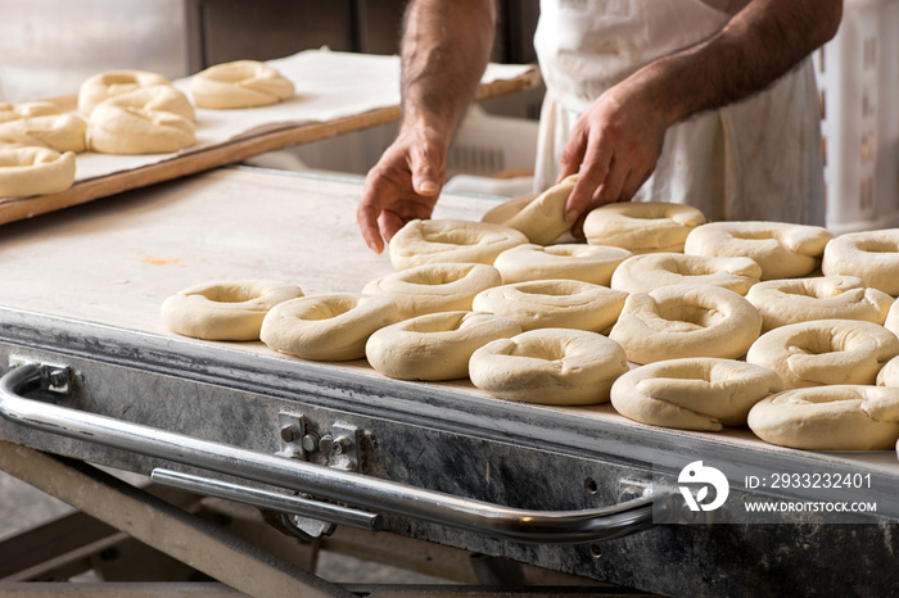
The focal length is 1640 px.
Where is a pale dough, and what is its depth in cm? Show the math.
Position in the image: (692, 393)
Edges: (611, 398), (782, 386)
Span in pixels = sqrt((782 - 611)^2 + (398 - 386)^2) = 171 px
Physical span ≈ 13.0 cm
Distance = focal length * physical span / span in pixels = 1640 * 13.0 / 171 = 124.7 cm
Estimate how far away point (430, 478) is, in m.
1.317
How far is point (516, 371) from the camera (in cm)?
128.1
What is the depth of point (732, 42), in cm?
170.9
